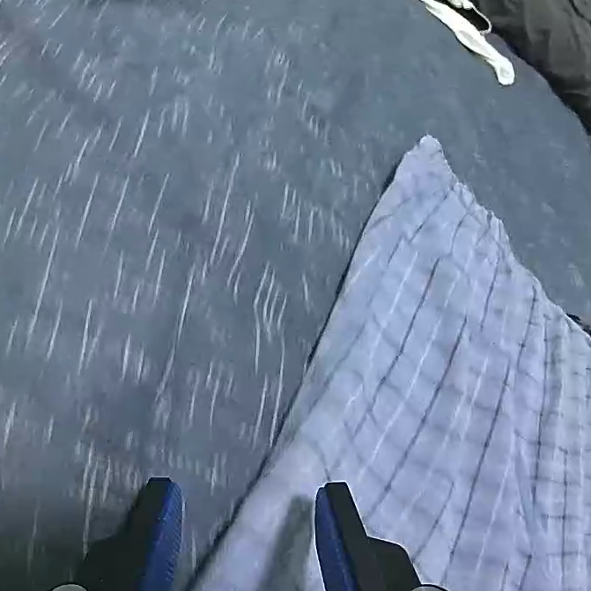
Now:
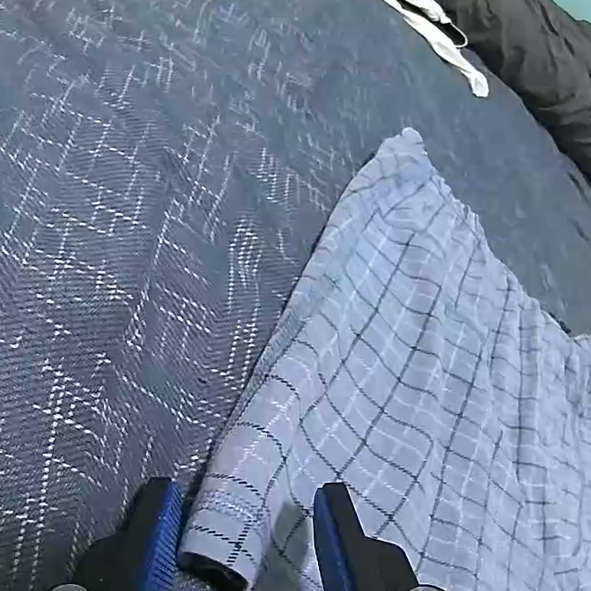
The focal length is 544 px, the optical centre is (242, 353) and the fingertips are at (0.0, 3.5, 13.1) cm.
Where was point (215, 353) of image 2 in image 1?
[242, 419]
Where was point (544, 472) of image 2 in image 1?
[565, 486]
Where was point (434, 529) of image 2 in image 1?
[454, 563]
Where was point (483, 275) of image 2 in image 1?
[508, 287]
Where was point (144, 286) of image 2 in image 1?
[169, 359]
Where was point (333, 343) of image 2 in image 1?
[359, 392]
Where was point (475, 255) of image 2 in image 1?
[500, 266]
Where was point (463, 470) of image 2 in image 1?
[490, 496]
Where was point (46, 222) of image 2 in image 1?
[68, 305]
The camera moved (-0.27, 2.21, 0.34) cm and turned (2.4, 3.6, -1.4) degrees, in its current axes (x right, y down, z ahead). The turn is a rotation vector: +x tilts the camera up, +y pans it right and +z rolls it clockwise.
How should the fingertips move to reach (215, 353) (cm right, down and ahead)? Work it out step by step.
Same point in image 1: (242, 419)
Lens distortion: small
Corrected for the turn = (242, 419) rotated by (-2.4, -3.6, 1.4) degrees = (206, 442)
Shift in y = 442 - 353 = 89 px
Pixels from centre = 442 - 353 = 89 px
Depth = (focal length * move down - pixels from centre * move ahead) / shift = (544 * 2.21 - 89 * 0.34) / 89 = (1202.24 - 30.26) / 89 = 1171.98 / 89 = 13.2 cm
Right of the camera = (x - centre x) * depth / focal length = (215 - 242) * 13.2 / 544 = -0.7 cm
Down from the camera = (y - centre y) * depth / focal length = (353 - 353) * 13.2 / 544 = 0.0 cm
From the fingertips = (right, down, depth) - fingertips = (-0.7, 0.0, 13.2) - (0.0, 3.5, 13.1) = (-0.7, -3.5, 0.1) cm
Between the fingers? no
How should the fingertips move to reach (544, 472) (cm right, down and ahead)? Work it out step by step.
Same point in image 1: (565, 486)
Lens distortion: too large to triangulate
Estimated depth ≈ 21.2 cm
Right of the camera ≈ 13.5 cm
Down from the camera ≈ 5.3 cm
From the fingertips = (right, down, depth) - fingertips = (13.5, 5.3, 21.2) - (0.0, 3.5, 13.1) = (13.5, 1.8, 8.1) cm
Between the fingers? no
